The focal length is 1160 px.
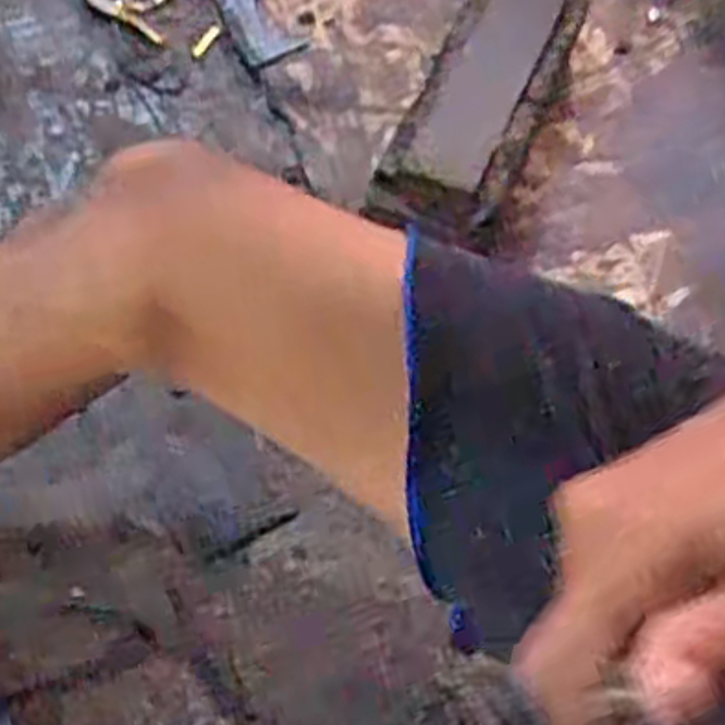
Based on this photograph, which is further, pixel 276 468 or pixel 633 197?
pixel 633 197

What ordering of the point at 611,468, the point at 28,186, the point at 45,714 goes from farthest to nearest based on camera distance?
the point at 28,186, the point at 45,714, the point at 611,468

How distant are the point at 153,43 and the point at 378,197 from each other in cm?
23.2

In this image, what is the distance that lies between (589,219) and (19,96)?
0.413 m

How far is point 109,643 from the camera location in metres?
0.670

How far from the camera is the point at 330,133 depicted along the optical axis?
81.7 centimetres

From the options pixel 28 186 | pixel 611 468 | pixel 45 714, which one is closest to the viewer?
pixel 611 468

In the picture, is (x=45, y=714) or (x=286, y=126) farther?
(x=286, y=126)

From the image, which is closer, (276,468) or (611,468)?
(611,468)

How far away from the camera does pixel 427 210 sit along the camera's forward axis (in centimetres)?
76.7

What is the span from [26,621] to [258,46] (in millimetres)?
449

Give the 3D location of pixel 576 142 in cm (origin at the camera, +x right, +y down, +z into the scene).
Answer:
(15.1, -15.6, 82.6)

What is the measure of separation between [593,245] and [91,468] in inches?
14.38

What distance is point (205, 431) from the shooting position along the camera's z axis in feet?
2.278

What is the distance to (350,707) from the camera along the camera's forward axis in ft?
2.188

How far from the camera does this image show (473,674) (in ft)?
2.200

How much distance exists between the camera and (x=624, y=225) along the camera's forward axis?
80.3 cm

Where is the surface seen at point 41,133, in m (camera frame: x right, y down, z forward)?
(-0.228, -0.163, 0.812)

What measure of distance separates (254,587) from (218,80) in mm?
371

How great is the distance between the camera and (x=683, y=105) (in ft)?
2.818

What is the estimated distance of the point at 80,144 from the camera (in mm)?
805

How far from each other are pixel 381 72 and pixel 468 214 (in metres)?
0.155

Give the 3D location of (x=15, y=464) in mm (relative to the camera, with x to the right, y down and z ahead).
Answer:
(-205, 60, 675)
